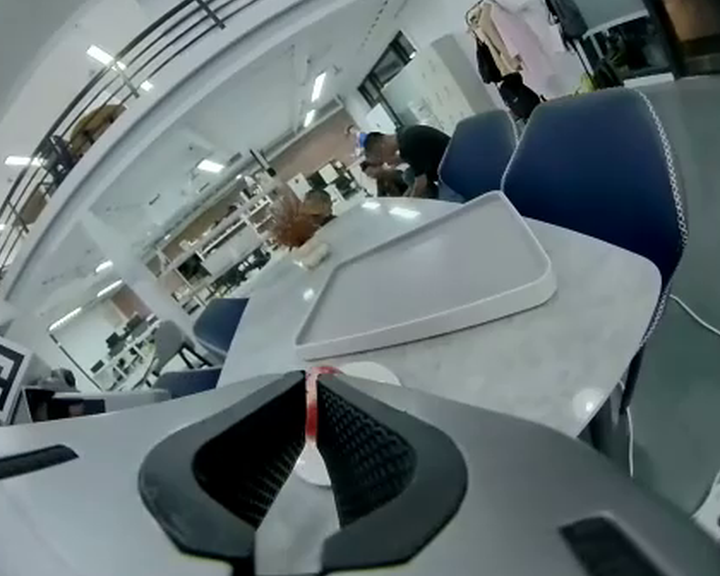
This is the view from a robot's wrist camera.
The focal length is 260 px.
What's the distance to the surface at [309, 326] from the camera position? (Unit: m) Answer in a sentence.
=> In this image, the depth of the surface at [309, 326] is roughly 0.475 metres.
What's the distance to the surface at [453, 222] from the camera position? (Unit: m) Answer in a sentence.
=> In this image, the depth of the surface at [453, 222] is roughly 0.477 metres.
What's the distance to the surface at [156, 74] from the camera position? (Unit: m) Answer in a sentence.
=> In this image, the depth of the surface at [156, 74] is roughly 1.749 metres.
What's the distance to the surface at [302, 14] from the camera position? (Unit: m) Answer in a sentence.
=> In this image, the depth of the surface at [302, 14] is roughly 1.811 metres.
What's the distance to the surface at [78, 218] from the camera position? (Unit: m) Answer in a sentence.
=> In this image, the depth of the surface at [78, 218] is roughly 1.867 metres.
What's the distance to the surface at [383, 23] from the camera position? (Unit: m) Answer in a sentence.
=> In this image, the depth of the surface at [383, 23] is roughly 3.198 metres.
